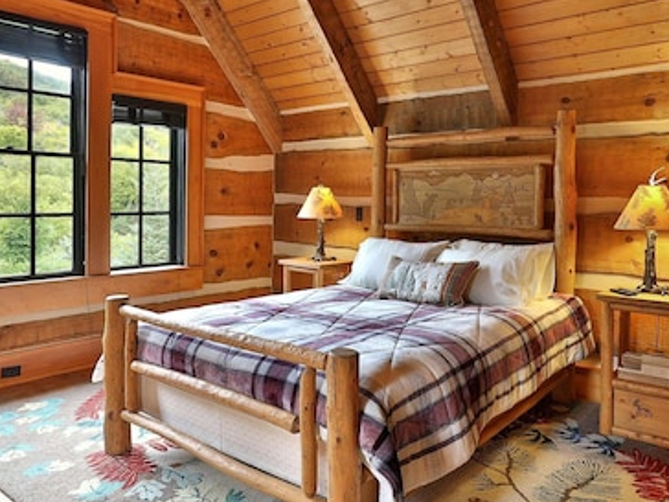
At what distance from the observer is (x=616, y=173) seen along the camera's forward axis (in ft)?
11.4

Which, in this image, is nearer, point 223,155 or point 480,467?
point 480,467

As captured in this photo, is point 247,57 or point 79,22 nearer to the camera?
point 79,22

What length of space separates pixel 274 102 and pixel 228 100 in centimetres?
45

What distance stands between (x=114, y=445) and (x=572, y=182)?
2949 millimetres

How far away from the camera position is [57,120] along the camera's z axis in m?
4.03

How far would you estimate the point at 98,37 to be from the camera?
13.3ft

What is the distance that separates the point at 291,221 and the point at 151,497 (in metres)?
3.19

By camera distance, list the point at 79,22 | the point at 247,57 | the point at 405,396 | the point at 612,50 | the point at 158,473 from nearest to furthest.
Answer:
the point at 405,396
the point at 158,473
the point at 612,50
the point at 79,22
the point at 247,57

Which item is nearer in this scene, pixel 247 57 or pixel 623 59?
pixel 623 59

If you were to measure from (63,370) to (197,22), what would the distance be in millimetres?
2796

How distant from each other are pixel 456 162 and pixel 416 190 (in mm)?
414

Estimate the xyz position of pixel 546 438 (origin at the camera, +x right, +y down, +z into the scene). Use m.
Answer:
(1.11, 0.97, 3.02)

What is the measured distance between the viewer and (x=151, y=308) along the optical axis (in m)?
4.67

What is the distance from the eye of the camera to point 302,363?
2.04 meters

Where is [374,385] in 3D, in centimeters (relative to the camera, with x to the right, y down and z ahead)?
(14, 46, 202)

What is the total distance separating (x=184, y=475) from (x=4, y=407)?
1496 mm

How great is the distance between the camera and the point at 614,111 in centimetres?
344

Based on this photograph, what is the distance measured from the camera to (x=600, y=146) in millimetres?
3536

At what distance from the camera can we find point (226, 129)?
5.00m

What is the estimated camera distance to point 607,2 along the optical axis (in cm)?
305

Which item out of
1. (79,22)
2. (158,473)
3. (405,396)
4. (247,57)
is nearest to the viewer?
(405,396)

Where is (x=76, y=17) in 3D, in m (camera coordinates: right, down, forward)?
(-1.75, -1.60, 3.92)
